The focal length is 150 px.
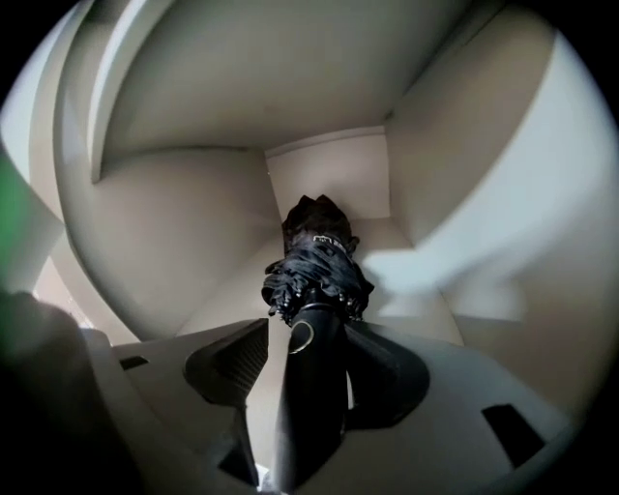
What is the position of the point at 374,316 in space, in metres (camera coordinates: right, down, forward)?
(0.068, 0.072, 0.136)

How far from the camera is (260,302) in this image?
18.5cm

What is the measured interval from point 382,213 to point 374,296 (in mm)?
247

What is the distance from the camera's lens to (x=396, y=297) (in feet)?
0.488

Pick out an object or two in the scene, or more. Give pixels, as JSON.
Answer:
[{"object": "black folded umbrella", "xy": [316, 260]}, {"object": "beige locker", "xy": [320, 174]}]

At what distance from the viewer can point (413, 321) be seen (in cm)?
11.8

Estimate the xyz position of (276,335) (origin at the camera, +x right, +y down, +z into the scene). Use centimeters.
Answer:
(-3.5, 9.5, 14.1)

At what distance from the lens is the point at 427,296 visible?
0.443ft

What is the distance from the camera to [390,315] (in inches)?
5.16

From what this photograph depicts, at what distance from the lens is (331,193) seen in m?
0.354

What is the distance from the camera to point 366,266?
0.692 ft

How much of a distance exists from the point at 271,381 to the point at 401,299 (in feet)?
0.508

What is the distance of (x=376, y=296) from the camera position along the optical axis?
0.158m
